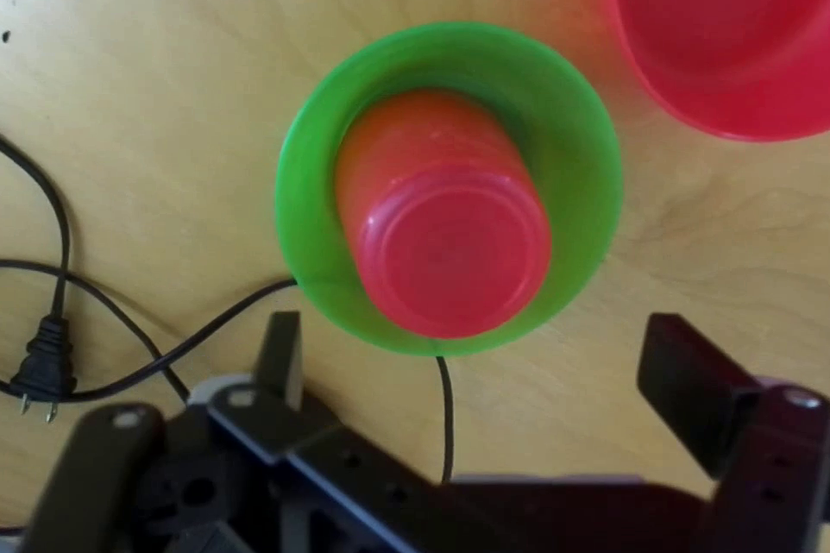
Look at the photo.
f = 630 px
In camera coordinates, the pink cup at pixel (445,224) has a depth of 18 centimeters.
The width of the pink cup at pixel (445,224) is 6 centimeters.
